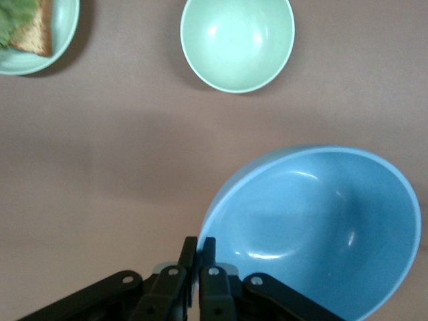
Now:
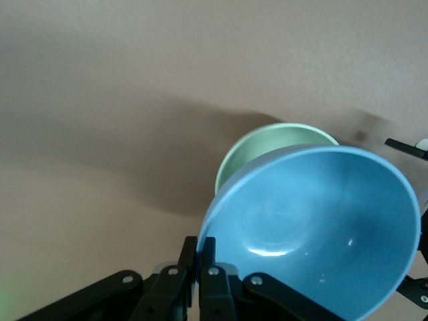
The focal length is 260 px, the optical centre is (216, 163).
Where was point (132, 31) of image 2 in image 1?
[238, 150]
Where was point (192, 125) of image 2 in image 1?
hidden
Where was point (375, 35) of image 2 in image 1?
[391, 126]
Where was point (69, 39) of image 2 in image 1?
[199, 162]
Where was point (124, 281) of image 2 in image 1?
on the gripper
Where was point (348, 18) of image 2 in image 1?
[372, 120]
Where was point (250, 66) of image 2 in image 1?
hidden
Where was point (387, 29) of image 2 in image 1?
[398, 121]
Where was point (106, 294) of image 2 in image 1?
on the gripper
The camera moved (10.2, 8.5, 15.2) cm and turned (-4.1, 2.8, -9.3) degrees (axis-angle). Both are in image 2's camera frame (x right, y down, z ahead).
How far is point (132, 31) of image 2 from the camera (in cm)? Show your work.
Match in image 1: (238, 150)
Lens distortion: small
Corrected for the turn = (238, 150) rotated by (4.1, -2.8, 9.3) degrees = (229, 134)
Parallax in y = 134 - 31 = 103 px
Pixels from centre = 134 - 163 = -29 px
Depth = (focal length · move down - pixels from centre · move ahead) / parallax = (260 · 8.5 - (-29) · 15.2) / 103 = (2210 - (-440.8)) / 103 = 2650.8 / 103 = 25.7 cm
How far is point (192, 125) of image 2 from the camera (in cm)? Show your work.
Match in image 1: hidden, so can't triangulate
Depth ≈ 28.5 cm
